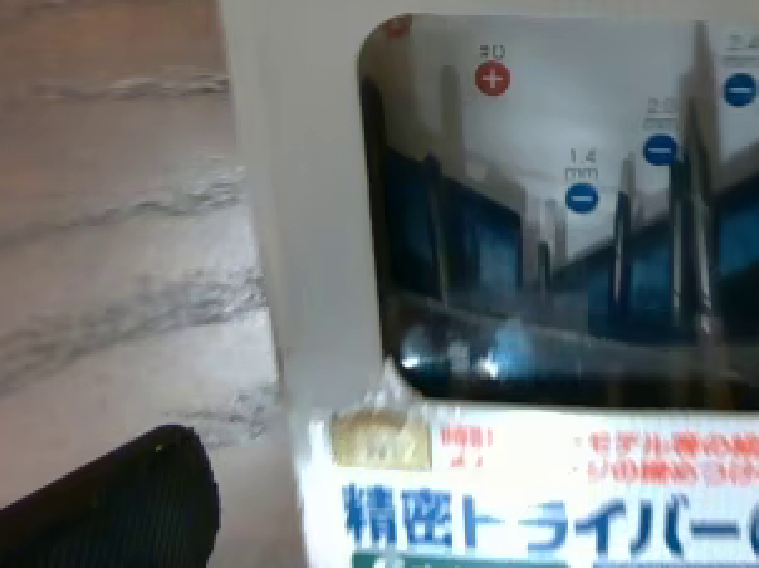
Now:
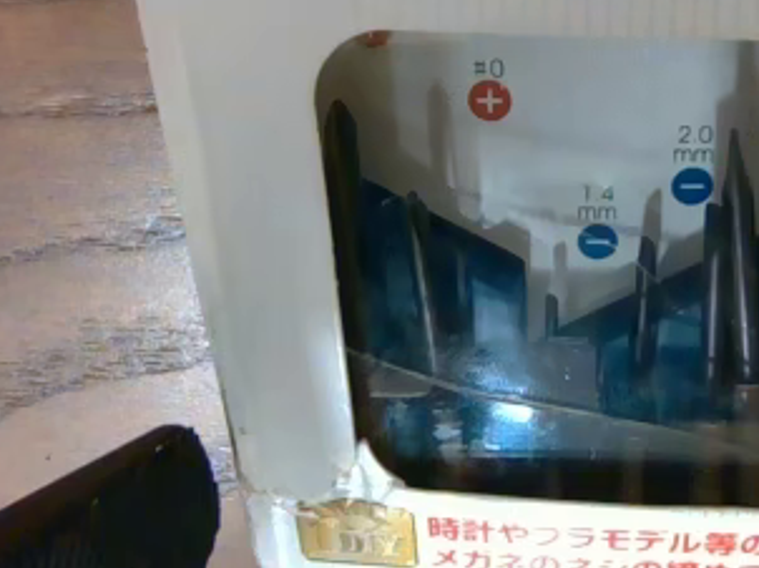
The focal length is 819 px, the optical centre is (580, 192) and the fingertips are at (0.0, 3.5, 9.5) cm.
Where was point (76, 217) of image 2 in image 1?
[138, 185]
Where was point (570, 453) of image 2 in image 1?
[560, 371]
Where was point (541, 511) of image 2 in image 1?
[536, 417]
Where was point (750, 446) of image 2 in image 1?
[710, 364]
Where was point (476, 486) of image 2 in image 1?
[482, 395]
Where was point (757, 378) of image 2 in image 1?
[716, 310]
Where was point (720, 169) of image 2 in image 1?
[682, 135]
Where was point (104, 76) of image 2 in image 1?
[169, 63]
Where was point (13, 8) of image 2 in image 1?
[95, 6]
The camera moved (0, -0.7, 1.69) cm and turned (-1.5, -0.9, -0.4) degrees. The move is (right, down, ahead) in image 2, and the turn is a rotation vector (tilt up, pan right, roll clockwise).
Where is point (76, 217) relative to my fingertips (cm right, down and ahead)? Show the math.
Same point in image 1: (138, 185)
Lens distortion: small
With the camera's turn undone = (138, 185) rotated by (1.5, 0.9, 0.4) degrees = (154, 161)
Disparity in x = 154 - 76 = 78 px
Pixels from centre = 154 - 580 = -426 px
Depth = (focal length * move right - pixels from centre * move ahead) / disparity = (819 * 0 - (-426) * 1.69) / 78 = (0 - (-719.94)) / 78 = 719.94 / 78 = 9.2 cm
Right of the camera = (x - centre x) * depth / focal length = (76 - 580) * 9.2 / 819 = -5.7 cm
Down from the camera = (y - centre y) * depth / focal length = (217 - 192) * 9.2 / 819 = 0.3 cm
From the fingertips = (right, down, depth) - fingertips = (-5.7, 0.3, 9.2) - (0.0, 3.5, 9.5) = (-5.7, -3.2, -0.3) cm
Between the fingers? no
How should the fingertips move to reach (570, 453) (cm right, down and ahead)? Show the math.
Same point in image 1: (560, 371)
Lens distortion: small
With the camera's turn undone = (560, 371) rotated by (1.5, 0.9, 0.4) degrees = (572, 349)
Disparity in y = 349 - 453 = -104 px
Pixels from centre = 349 - 192 = 157 px
Depth = (focal length * move down - pixels from centre * move ahead) / disparity = (819 * (-0.7) - 157 * 1.69) / (-104) = (-573.3 - 265.33) / (-104) = -838.63 / (-104) = 8.1 cm
Right of the camera = (x - centre x) * depth / focal length = (570 - 580) * 8.1 / 819 = -0.1 cm
Down from the camera = (y - centre y) * depth / focal length = (453 - 192) * 8.1 / 819 = 2.6 cm
From the fingertips = (right, down, depth) - fingertips = (-0.1, 2.6, 8.1) - (0.0, 3.5, 9.5) = (-0.1, -0.9, -1.4) cm
Between the fingers? maybe
